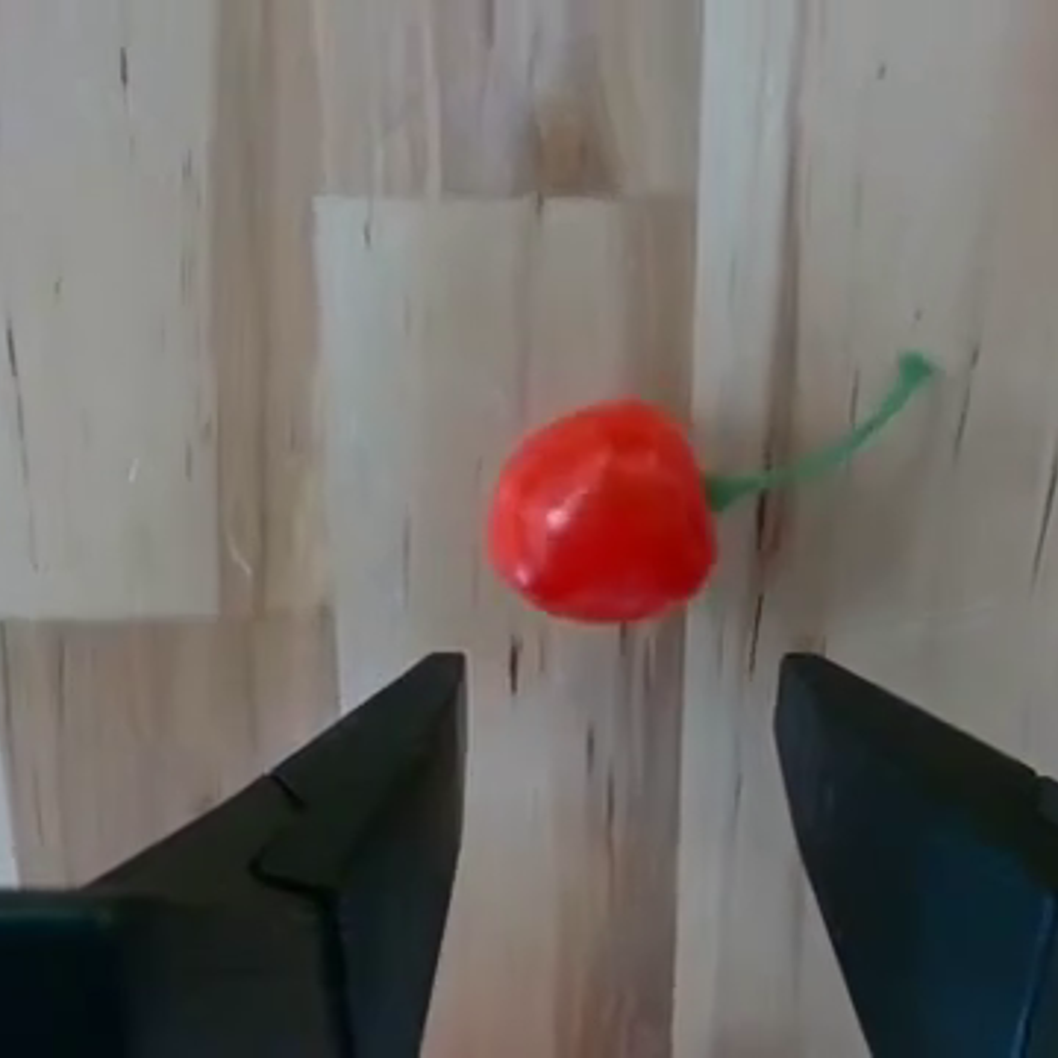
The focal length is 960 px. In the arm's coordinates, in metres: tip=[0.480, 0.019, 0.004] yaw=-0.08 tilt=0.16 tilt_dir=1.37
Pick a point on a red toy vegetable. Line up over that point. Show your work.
Red toy vegetable: at (601, 539)
Going straight down, the gripper lands at: (634, 676)
Gap right in the picture: about -0.006 m
Gap up in the picture: about 0.021 m
Picture right, in the arm's axes = (cos(yaw), sin(yaw)) = (cos(-0.08), sin(-0.08)) = (0.997, -0.080)
Picture up, in the arm's axes = (-sin(yaw), cos(yaw)) = (0.080, 0.997)
Move = gap right * picture right + gap up * picture up = -0.006 * (0.997, -0.080) + 0.021 * (0.080, 0.997) = (-0.004, 0.021) m
New position = tip + move = (0.480, 0.019) + (-0.004, 0.021) = (0.476, 0.040) m
Distance to move = sqrt((-0.004)^2 + 0.021^2) = 0.021 m
Lined up already (within 0.02 m)? 0.021 >= 0.02, so no
